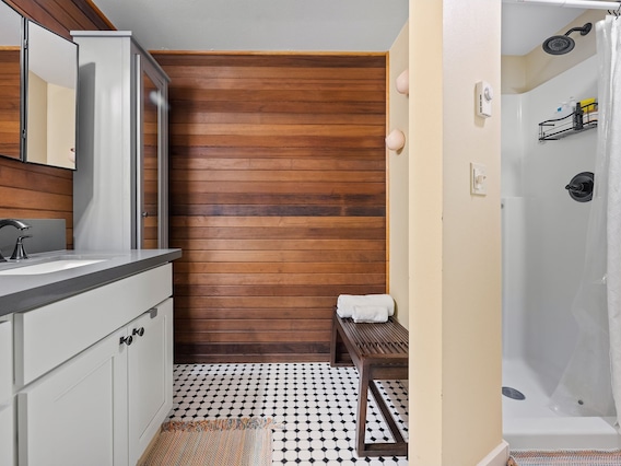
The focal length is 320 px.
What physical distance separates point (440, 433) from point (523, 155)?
196 centimetres

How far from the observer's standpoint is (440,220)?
108 centimetres

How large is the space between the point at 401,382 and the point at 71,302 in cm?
202

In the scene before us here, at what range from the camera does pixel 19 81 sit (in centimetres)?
134

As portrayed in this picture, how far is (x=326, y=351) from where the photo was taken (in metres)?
2.46

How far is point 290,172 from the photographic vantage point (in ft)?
7.88

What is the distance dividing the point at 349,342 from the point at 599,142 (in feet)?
4.74

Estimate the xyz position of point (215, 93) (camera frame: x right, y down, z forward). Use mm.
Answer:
(-702, -1030, 2353)

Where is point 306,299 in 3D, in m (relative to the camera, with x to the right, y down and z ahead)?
(-0.03, 0.50, 2.45)

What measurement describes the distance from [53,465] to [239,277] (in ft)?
5.43

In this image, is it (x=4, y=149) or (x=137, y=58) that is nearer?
(x=4, y=149)

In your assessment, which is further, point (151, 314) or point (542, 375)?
point (542, 375)

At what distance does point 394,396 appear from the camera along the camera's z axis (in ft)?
6.63

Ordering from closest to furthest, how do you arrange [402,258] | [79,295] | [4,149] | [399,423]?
1. [79,295]
2. [4,149]
3. [399,423]
4. [402,258]

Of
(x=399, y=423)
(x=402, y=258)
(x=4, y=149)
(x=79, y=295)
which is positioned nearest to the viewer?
(x=79, y=295)

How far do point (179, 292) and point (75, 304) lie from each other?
1.57m

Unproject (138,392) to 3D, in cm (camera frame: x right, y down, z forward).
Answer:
(-66, 61, 121)

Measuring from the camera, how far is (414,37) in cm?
122

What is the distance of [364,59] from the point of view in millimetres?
2443

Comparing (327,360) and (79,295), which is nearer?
(79,295)

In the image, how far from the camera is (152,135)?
195 centimetres

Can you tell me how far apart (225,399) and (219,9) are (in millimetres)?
2348

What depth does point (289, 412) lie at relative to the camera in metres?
1.78
